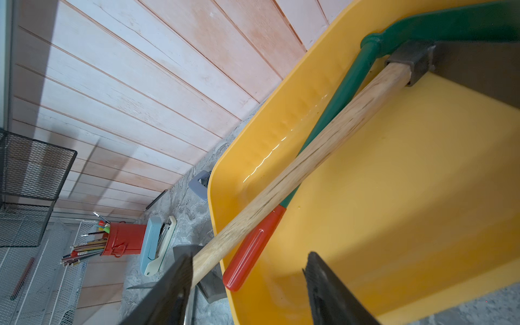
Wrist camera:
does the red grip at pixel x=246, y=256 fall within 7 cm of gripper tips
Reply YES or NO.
NO
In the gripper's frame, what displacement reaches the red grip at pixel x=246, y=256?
0.5 cm to the left, then 10.4 cm down, then 8.3 cm forward
